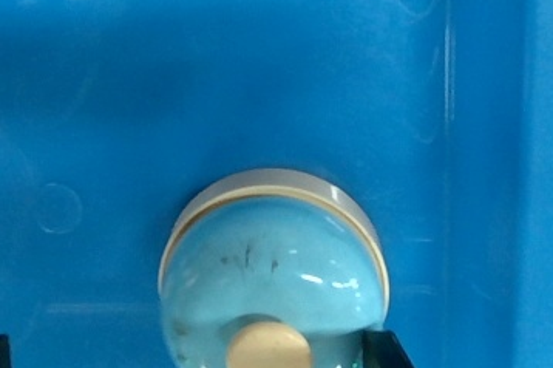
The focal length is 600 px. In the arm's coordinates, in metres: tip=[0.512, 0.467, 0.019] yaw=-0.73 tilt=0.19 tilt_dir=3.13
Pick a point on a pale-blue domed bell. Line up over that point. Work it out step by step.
Pale-blue domed bell: at (274, 310)
Where the gripper would land: (186, 343)
Error right in the image ~ 0.025 m
Error up in the image ~ 0.022 m
Image right, in the arm's axes = (cos(yaw), sin(yaw)) = (cos(-0.73), sin(-0.73)) = (0.745, -0.667)
Image up, in the arm's axes = (-sin(yaw), cos(yaw)) = (0.667, 0.745)
Move = error right * image right + error up * image up = 0.025 * (0.745, -0.667) + 0.022 * (0.667, 0.745) = (0.033, 0.000) m
New position = tip + move = (0.512, 0.467) + (0.033, 0.000) = (0.545, 0.467) m
Length of the move = sqrt(0.033**2 + 0.000**2) = 0.033 m
Lined up to begin with (within 0.02 m)? 0.033 >= 0.02, so no
